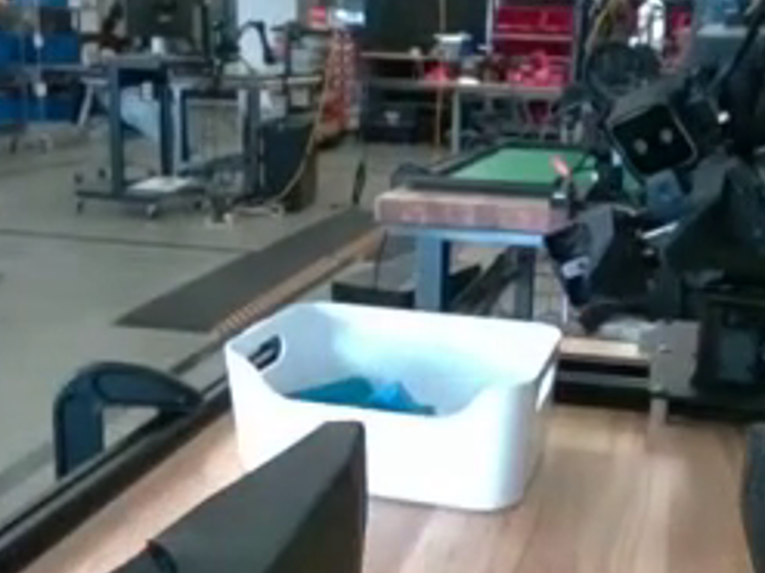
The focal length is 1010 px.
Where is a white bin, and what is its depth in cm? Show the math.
Pixel: (450, 459)
Endpoints: (230, 386), (541, 421)
Size in the image = sqrt((541 - 230)^2 + (421 - 386)^2) = 313 px
Physical size: about 19.1 cm
Distance from the camera = focal length * physical size / size in the image = 1010 * 19.1 / 313 = 61.6 cm
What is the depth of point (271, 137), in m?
5.22
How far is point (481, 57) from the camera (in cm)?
502.8
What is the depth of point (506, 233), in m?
1.92
